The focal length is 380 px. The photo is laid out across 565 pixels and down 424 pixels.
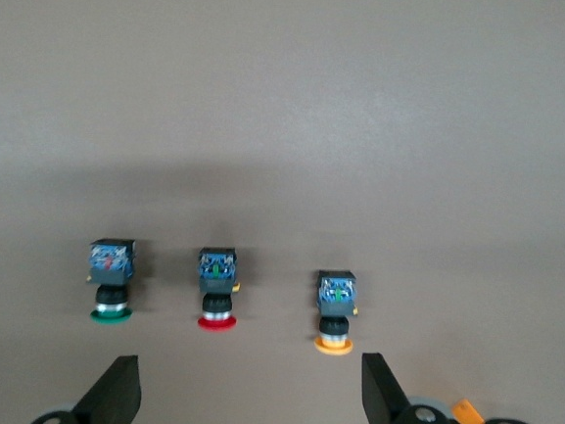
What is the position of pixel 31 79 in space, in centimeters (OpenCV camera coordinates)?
(-23.2, -12.3, 34.7)

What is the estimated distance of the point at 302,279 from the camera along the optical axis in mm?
390

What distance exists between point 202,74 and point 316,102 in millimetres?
109

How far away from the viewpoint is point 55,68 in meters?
0.346

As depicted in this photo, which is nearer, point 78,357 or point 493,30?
point 493,30

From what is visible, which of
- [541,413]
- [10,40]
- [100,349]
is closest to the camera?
[10,40]

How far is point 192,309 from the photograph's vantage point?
39.1cm

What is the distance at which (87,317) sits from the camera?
388 mm

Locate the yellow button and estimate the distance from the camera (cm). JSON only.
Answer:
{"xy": [334, 314], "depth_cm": 36.8}

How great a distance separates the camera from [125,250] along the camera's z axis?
0.357 meters

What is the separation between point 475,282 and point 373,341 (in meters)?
0.123

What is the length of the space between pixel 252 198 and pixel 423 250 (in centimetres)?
18.3

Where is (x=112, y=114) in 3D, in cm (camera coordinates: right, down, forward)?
(-16.1, -9.2, 35.5)

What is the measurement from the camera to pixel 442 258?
391mm

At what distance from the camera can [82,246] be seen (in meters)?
0.375

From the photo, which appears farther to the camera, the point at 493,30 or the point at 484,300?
the point at 484,300

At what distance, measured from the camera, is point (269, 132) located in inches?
14.30

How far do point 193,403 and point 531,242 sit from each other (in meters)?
0.398
